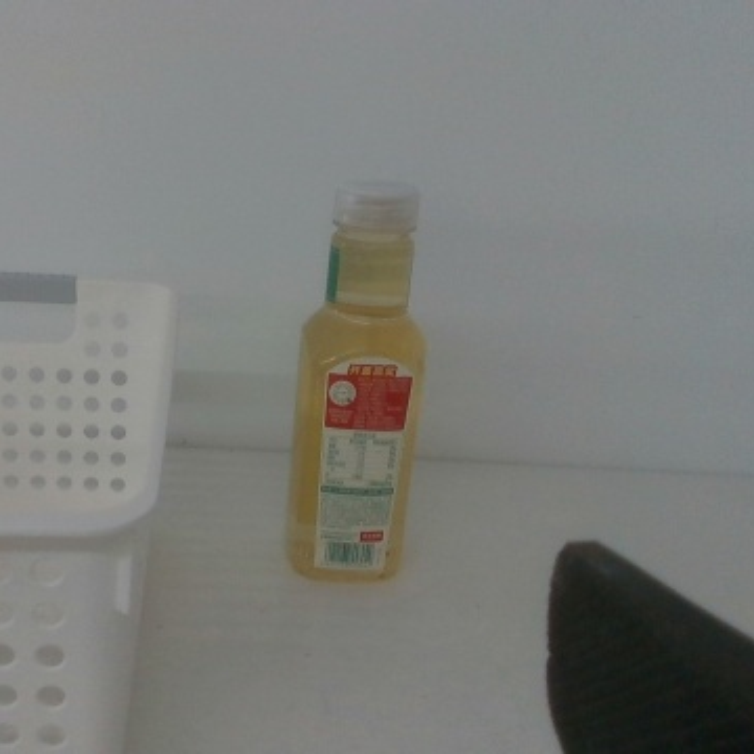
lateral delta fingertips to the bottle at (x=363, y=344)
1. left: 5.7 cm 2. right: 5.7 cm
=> 2
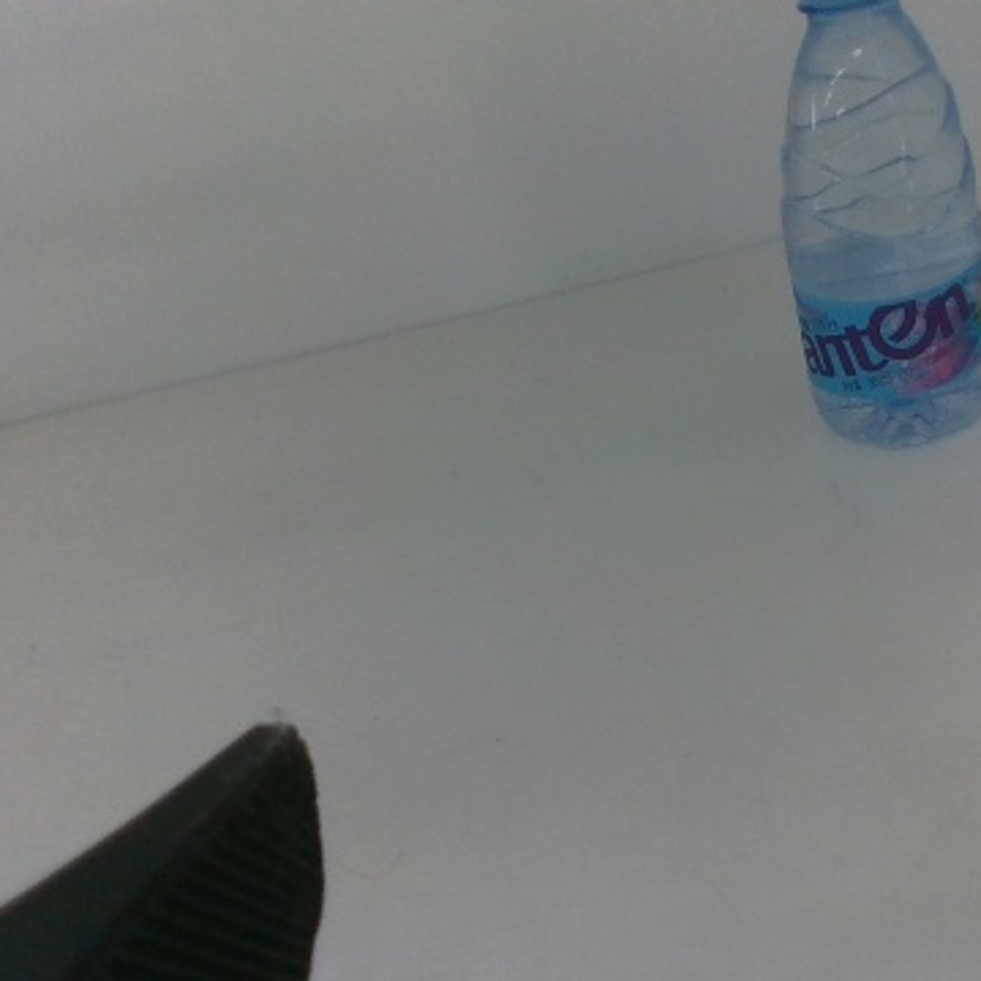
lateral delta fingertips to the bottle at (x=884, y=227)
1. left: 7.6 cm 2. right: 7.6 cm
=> 2
